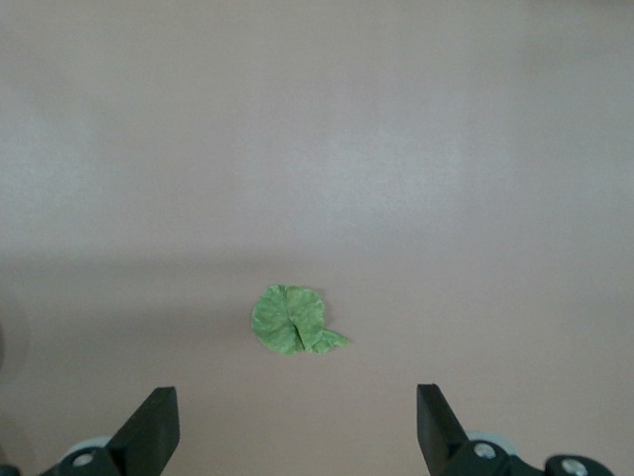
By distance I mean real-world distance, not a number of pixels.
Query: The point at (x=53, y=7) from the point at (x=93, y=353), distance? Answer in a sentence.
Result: A string stretched from the point at (x=53, y=7) to the point at (x=93, y=353) would measure 49.1 centimeters.
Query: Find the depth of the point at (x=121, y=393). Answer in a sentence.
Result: Measured from the camera, the point at (x=121, y=393) is 61.2 centimeters away.
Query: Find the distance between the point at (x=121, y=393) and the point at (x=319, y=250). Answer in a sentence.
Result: The direct distance between the point at (x=121, y=393) and the point at (x=319, y=250) works out to 36.8 centimeters.
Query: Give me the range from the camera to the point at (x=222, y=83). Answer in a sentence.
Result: From where the picture was taken, the point at (x=222, y=83) is about 58.0 centimeters away.
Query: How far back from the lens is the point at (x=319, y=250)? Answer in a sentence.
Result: Along the camera's viewing axis, the point at (x=319, y=250) is 60.0 centimeters out.
